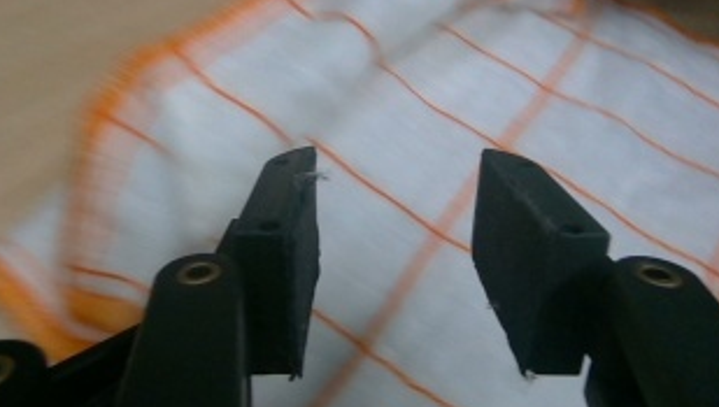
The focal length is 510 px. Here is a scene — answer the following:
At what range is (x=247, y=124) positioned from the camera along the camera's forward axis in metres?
0.167

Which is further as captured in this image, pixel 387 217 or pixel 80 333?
pixel 387 217

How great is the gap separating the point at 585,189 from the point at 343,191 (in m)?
0.088

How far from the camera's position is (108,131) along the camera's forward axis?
16.2cm

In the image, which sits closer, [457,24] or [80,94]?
[80,94]

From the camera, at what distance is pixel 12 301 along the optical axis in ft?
0.432

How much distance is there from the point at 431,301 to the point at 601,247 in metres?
0.084

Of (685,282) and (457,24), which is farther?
(457,24)

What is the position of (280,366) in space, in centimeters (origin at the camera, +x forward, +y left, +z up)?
(7.8, 1.2, -2.5)

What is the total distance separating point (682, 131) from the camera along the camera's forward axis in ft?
0.683

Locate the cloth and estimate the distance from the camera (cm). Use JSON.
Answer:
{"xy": [578, 94], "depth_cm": 20.9}

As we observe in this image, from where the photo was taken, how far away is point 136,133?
16.3 centimetres

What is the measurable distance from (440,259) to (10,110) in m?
0.147

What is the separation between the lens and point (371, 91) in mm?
190

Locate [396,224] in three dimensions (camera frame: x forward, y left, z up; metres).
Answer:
(0.164, -0.012, -0.007)

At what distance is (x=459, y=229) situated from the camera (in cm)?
16.6

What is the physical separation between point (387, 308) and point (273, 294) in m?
0.079

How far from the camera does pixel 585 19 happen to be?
0.239m
